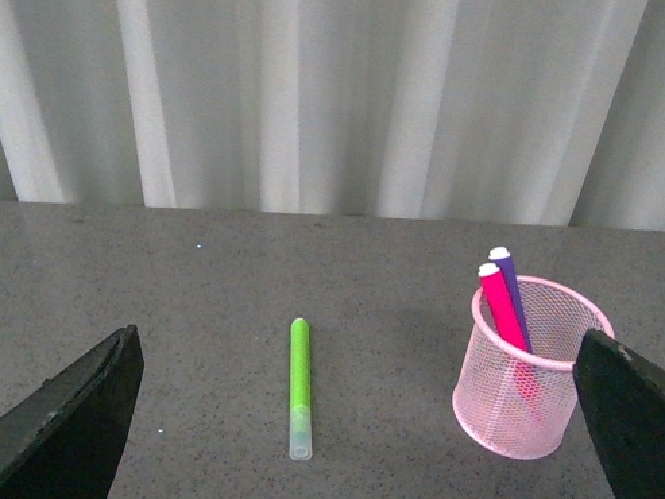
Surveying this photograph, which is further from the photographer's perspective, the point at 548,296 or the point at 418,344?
the point at 418,344

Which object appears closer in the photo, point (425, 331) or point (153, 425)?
point (153, 425)

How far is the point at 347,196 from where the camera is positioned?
0.674 meters

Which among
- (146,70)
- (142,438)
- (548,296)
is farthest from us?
(146,70)

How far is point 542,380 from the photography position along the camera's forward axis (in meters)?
0.345

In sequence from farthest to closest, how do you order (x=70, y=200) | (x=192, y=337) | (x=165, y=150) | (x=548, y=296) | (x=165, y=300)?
(x=70, y=200) → (x=165, y=150) → (x=165, y=300) → (x=192, y=337) → (x=548, y=296)

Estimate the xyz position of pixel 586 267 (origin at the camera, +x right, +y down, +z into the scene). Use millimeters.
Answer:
(281, 20, 610)

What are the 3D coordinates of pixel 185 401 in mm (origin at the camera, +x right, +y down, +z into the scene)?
(-112, 116, 406)

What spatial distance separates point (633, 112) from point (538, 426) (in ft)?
1.451

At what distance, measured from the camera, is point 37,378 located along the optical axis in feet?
1.355

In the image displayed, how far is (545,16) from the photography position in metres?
0.569

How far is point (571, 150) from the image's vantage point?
0.619 m

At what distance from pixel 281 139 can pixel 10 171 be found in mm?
346

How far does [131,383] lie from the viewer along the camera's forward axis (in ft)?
0.310

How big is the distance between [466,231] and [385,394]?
29.5 centimetres

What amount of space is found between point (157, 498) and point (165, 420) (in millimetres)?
62

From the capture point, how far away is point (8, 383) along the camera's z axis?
407mm

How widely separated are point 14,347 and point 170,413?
0.522ft

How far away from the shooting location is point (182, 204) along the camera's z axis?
64.9 centimetres

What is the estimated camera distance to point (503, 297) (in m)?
0.352

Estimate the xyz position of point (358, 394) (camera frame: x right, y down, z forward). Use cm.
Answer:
(2.0, 11.3, 42.6)

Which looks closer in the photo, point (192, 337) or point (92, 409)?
point (92, 409)

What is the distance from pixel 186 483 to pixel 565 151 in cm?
52.0
